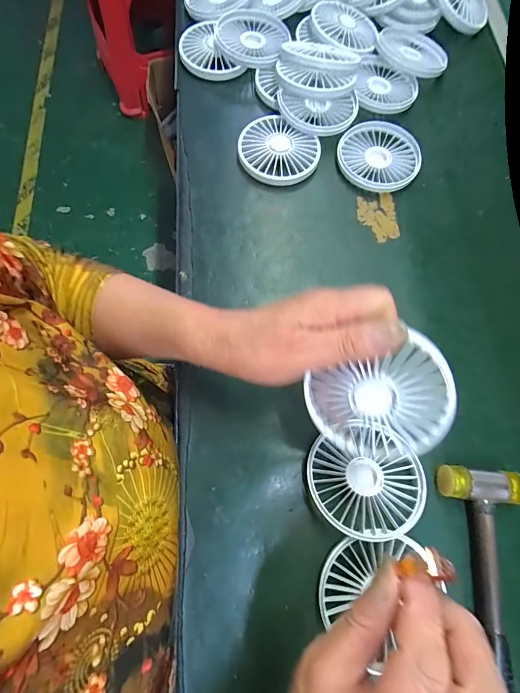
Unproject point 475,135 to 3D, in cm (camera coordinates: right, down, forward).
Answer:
(25.3, -24.7, 42.1)

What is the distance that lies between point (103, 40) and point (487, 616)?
1.719m

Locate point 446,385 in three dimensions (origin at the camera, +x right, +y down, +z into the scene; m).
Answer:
(0.107, 0.023, 0.206)

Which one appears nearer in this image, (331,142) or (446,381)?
(446,381)

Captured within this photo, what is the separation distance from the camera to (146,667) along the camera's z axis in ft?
0.616

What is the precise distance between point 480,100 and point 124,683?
63.2 cm

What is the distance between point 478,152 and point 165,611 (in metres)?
0.528

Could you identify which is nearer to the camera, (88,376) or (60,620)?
(60,620)

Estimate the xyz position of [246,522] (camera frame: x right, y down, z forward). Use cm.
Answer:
(-1.1, 13.8, 28.2)

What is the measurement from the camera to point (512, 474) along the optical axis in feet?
0.929

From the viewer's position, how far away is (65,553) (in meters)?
0.162

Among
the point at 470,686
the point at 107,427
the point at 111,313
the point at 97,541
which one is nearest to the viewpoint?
the point at 470,686

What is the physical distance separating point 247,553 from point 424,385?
18.2cm

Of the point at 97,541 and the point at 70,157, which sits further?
the point at 70,157

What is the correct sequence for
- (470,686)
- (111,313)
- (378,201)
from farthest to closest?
1. (378,201)
2. (111,313)
3. (470,686)

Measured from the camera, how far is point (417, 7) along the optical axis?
46.4 cm

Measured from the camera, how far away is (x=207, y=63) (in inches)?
16.95

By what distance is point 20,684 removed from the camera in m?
0.139

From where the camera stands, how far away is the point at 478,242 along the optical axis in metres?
0.373

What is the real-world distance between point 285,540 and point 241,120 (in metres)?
0.437

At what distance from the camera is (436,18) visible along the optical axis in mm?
464

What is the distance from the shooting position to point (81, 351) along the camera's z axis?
0.220 meters

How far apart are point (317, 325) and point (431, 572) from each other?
130mm
